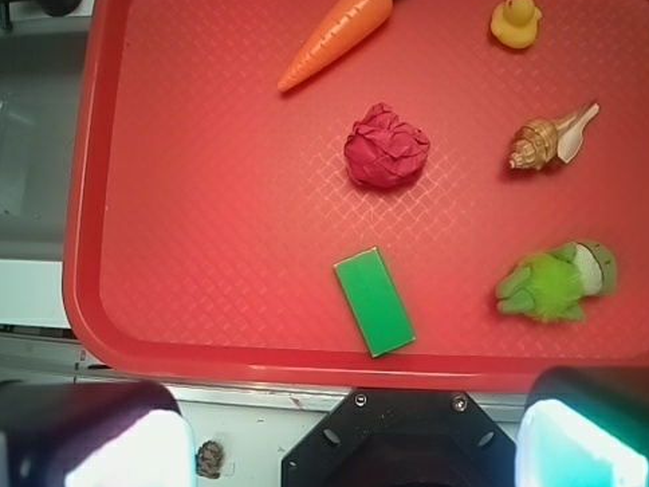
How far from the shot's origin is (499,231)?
11.70 inches

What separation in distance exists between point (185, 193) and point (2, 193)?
0.164 metres

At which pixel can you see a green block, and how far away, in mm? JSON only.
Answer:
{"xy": [374, 302], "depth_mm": 281}

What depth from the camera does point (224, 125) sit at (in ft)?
1.045

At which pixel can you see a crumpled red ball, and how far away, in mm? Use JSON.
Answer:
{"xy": [386, 146], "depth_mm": 283}

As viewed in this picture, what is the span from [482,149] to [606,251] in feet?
0.345

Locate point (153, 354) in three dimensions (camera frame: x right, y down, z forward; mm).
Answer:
(-113, 73, 291)

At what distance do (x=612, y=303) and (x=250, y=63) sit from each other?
1.002 feet

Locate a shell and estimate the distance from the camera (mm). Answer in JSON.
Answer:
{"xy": [551, 140], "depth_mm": 278}

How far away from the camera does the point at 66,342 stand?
12.80 inches

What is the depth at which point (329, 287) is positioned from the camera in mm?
301

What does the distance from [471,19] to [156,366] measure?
327mm

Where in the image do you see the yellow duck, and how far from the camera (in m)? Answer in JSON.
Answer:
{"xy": [515, 22], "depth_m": 0.299}

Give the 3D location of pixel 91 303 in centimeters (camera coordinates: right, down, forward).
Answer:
(-16.1, 4.2, 30.5)

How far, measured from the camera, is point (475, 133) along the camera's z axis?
306 millimetres

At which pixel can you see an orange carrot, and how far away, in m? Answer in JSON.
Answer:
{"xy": [341, 26], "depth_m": 0.303}

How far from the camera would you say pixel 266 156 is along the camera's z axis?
31.4 cm

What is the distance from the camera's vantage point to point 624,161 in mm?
297

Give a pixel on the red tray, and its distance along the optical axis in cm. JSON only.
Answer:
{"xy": [203, 256], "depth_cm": 30.9}

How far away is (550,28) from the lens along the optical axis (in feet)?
1.018
